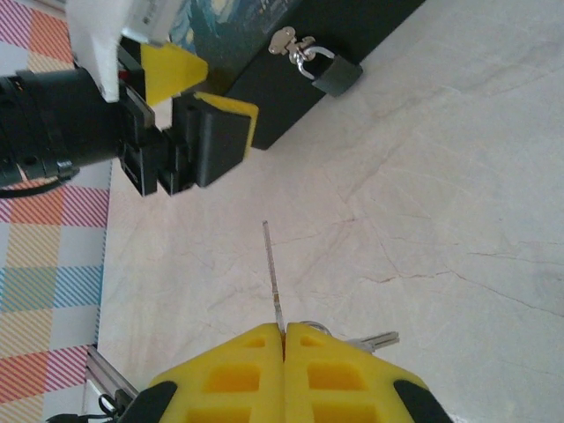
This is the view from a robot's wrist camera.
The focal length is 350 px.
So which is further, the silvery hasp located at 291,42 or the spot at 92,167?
spot at 92,167
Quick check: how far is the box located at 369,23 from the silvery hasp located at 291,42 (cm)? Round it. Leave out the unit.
6
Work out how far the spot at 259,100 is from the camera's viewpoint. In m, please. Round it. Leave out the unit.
0.29
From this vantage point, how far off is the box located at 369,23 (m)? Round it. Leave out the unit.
0.25
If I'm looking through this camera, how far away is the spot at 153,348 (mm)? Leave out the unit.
524
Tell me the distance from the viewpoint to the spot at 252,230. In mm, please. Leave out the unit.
370
